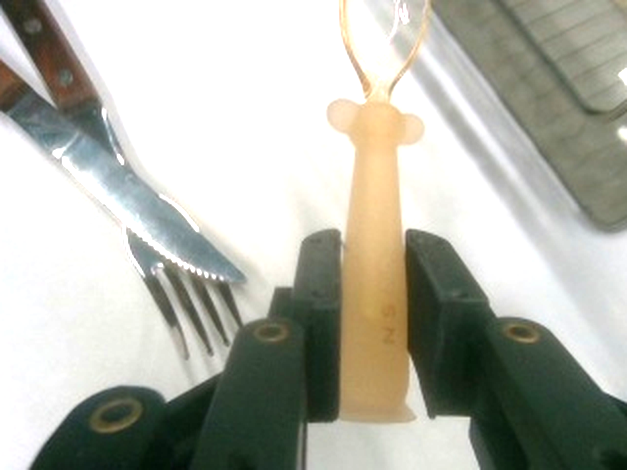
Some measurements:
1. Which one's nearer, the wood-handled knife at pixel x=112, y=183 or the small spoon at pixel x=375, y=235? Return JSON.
{"value": "small spoon"}
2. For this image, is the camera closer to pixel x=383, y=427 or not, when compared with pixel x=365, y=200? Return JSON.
{"value": false}
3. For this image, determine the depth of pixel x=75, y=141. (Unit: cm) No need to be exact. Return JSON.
{"value_cm": 15}
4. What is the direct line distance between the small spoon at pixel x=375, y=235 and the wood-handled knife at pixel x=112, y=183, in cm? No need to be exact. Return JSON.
{"value_cm": 11}
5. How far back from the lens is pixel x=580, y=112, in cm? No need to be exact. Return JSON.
{"value_cm": 13}
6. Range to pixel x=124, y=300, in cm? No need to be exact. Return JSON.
{"value_cm": 14}
